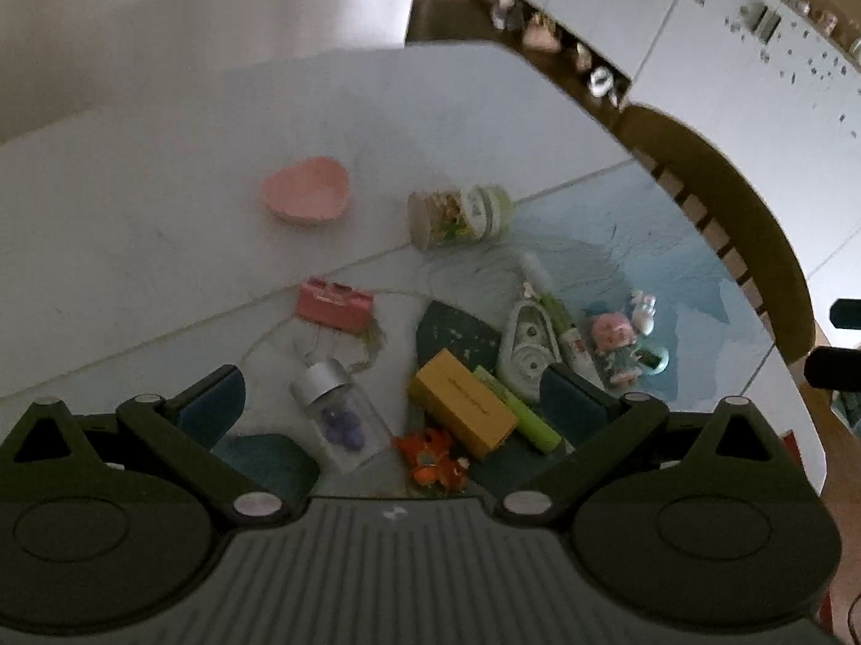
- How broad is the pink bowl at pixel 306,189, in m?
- Just about 0.074 m.
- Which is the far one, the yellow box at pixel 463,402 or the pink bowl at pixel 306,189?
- The pink bowl, it's more distant.
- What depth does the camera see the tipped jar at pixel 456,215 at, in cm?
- 35.3 cm from the camera.
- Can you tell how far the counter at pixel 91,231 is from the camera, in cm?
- It's 33.5 cm away.
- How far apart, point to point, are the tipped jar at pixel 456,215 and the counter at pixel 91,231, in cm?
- They're about 30.8 cm apart.
